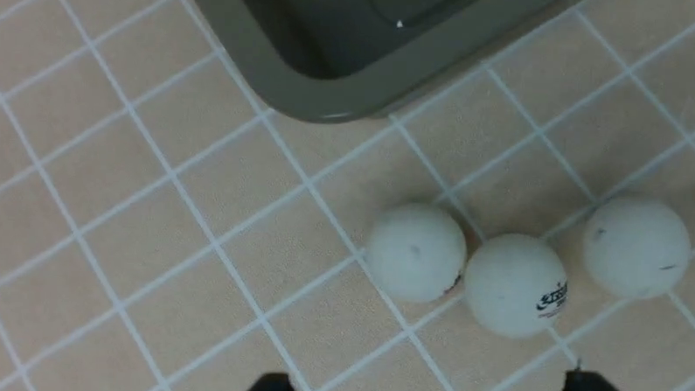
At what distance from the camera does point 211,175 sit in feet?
1.17

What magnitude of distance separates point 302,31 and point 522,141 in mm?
112

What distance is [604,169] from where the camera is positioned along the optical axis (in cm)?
32.7

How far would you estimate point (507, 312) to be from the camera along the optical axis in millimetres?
283

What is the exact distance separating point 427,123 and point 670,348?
0.14m

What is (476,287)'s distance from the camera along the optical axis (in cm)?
28.8

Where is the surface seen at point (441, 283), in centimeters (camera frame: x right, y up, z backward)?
(3.6, -3.3, -29.5)

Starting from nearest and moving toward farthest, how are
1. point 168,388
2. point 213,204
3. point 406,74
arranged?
point 406,74
point 168,388
point 213,204

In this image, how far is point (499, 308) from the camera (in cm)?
28.3

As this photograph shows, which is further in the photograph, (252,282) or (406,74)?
(252,282)

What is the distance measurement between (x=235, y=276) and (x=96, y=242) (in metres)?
0.07

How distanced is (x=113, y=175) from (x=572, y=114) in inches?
8.06

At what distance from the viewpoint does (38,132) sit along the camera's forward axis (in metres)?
0.38

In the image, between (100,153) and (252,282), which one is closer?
(252,282)

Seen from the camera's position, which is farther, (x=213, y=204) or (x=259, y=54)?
(x=213, y=204)

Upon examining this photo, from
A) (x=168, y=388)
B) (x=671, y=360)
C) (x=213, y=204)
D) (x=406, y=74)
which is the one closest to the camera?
(x=406, y=74)

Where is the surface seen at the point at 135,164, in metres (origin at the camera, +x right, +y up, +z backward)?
(-0.094, 0.013, -0.363)

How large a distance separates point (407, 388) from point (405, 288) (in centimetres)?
4.5

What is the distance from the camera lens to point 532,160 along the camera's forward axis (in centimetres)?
33.4

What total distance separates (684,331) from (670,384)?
2.2 cm

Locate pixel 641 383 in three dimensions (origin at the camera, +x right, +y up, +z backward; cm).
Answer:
(11.4, -7.3, -29.8)

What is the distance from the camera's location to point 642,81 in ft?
1.11

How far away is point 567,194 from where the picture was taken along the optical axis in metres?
0.33
